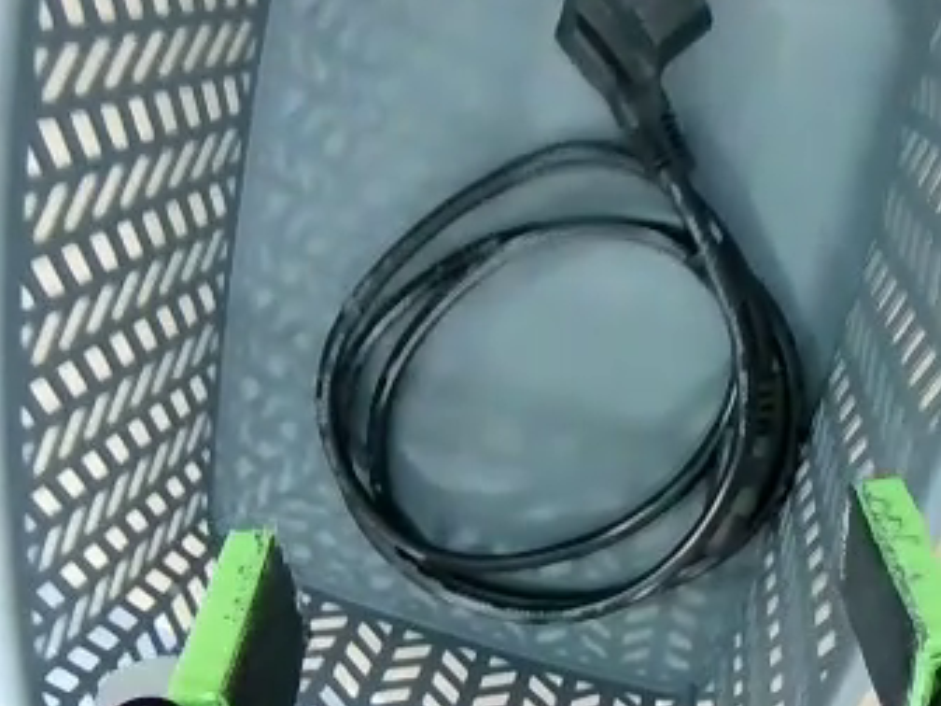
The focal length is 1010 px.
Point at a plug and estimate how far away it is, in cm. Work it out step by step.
Location: (637, 9)
Opposite edges: (560, 19), (689, 45)
Apparent span = √((689 − 560)² + (45 − 19)²) = 132 px
Real span ≈ 3.5 cm
Distance from the camera = focal length × real span / apparent span = 1010 × 3.5 / 132 = 26.8 cm
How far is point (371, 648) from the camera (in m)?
0.34
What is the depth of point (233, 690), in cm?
9.8
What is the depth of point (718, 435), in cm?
31.6
